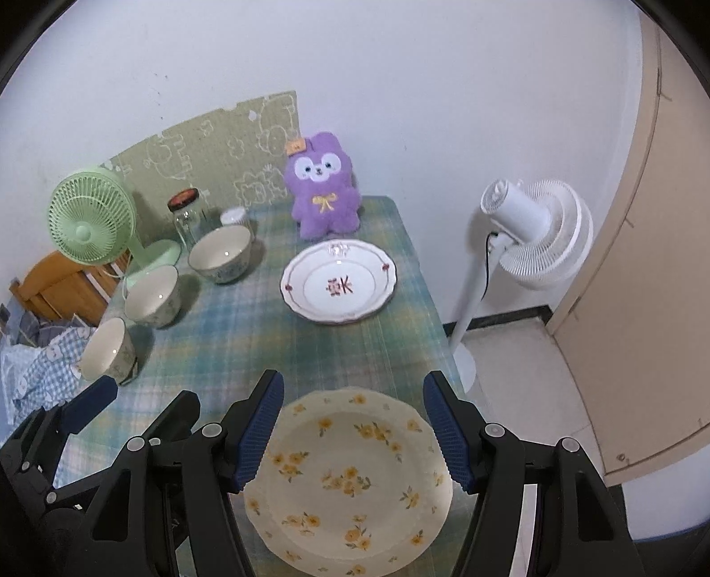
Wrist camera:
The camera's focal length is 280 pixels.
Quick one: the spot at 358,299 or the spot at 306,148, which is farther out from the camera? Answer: The spot at 306,148.
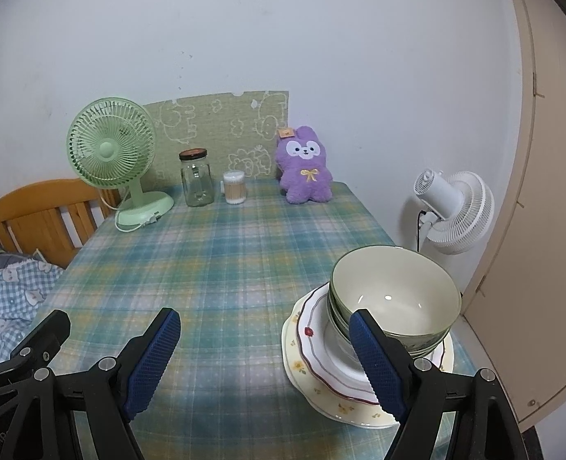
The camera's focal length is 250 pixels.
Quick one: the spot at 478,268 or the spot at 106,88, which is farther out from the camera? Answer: The spot at 478,268.
